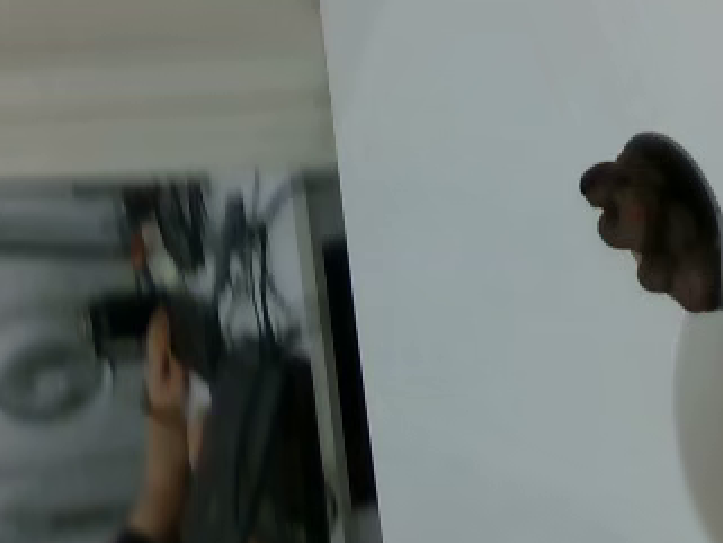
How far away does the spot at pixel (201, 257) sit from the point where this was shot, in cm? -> about 176.9cm
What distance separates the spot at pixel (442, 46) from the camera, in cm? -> about 68.9cm
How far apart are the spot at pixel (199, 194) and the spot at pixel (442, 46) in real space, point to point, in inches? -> about 42.2in
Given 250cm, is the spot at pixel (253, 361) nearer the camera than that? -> yep
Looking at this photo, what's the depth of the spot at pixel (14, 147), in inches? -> about 35.2in
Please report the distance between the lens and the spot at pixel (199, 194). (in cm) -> about 173.2cm
